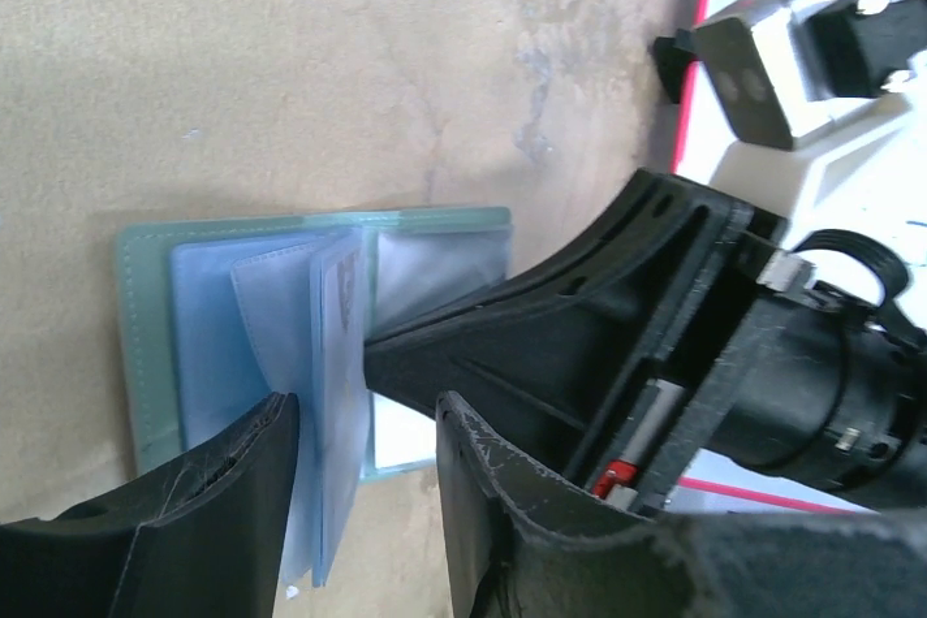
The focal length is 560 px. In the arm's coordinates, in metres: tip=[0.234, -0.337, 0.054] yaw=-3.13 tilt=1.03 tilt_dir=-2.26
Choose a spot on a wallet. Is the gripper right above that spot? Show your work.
Wallet: pixel (258, 298)
Where the gripper would land: (315, 391)
Gap right in the picture: about -0.011 m
Gap up in the picture: about 0.027 m
Picture right, in the arm's axes = (cos(yaw), sin(yaw)) = (cos(-3.13), sin(-3.13)) = (-1.000, -0.012)
Picture up, in the arm's axes = (-sin(yaw), cos(yaw)) = (0.012, -1.000)
Move = gap right * picture right + gap up * picture up = -0.011 * (-1.000, -0.012) + 0.027 * (0.012, -1.000) = (0.011, -0.027) m
Goal = tip + move = (0.234, -0.337) + (0.011, -0.027) = (0.245, -0.364) m
Length of the move = sqrt(0.011^2 + (-0.027)^2) = 0.029 m
Lined up (within 0.02 m)? 0.029 >= 0.02, so no
